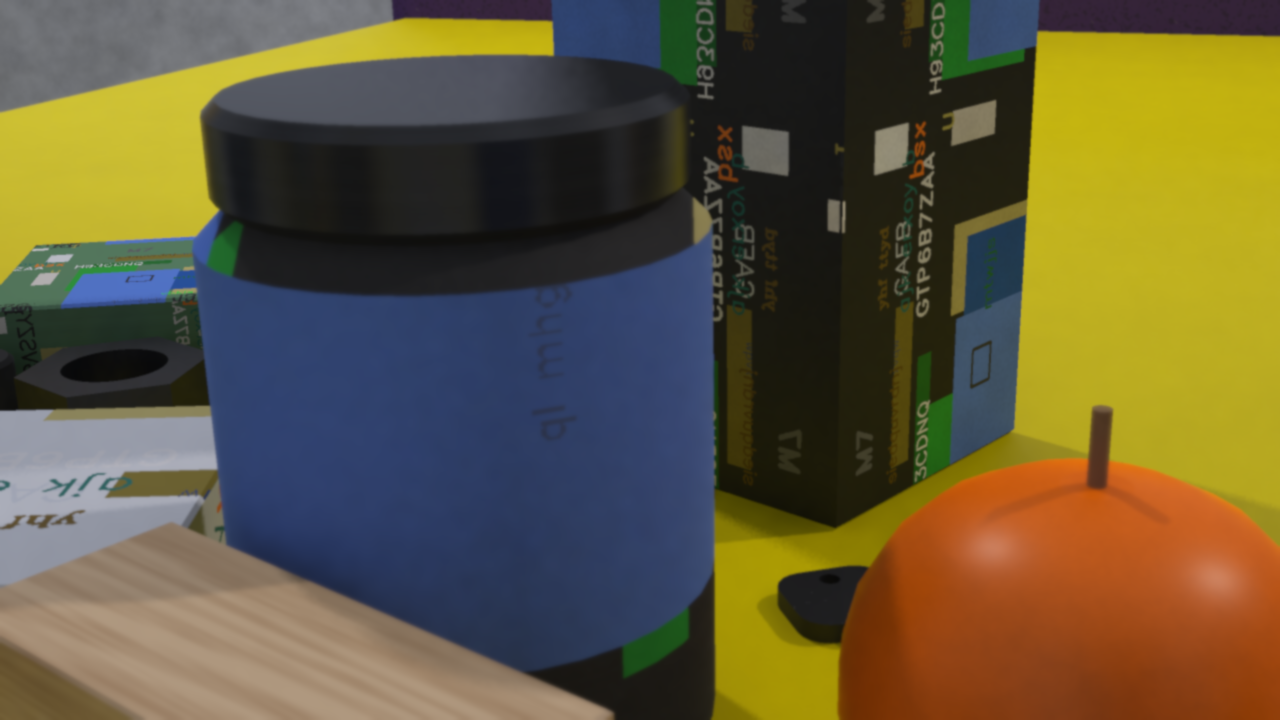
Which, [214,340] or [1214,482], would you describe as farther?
[1214,482]

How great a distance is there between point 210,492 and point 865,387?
12.9 centimetres

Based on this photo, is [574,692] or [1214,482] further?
[1214,482]

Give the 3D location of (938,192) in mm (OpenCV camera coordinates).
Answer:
(62, -35, 323)

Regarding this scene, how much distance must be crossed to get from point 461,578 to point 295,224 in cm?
5.0

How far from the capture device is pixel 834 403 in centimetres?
31.2

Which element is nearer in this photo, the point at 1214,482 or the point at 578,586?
the point at 578,586

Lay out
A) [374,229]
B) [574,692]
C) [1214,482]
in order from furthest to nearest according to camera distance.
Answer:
[1214,482] → [574,692] → [374,229]

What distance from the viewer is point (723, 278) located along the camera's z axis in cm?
32.3

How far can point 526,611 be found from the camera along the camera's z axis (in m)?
0.21

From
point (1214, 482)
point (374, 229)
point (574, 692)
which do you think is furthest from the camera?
point (1214, 482)

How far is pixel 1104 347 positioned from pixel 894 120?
15.1 cm

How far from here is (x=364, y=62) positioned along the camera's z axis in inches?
9.57

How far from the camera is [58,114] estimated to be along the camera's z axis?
33.03 inches

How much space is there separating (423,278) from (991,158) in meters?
0.18

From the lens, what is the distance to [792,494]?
32.5 centimetres

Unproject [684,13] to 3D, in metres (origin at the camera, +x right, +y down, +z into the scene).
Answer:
(0.009, -0.069, 0.313)

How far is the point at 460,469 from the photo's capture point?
19.8 cm

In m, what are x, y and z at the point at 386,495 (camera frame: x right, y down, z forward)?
(-0.032, 0.017, 0.199)

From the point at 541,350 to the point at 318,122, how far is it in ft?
0.13

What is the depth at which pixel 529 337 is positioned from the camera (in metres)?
0.19

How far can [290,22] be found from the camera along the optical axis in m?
2.57

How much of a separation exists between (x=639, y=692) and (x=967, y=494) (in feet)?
0.18
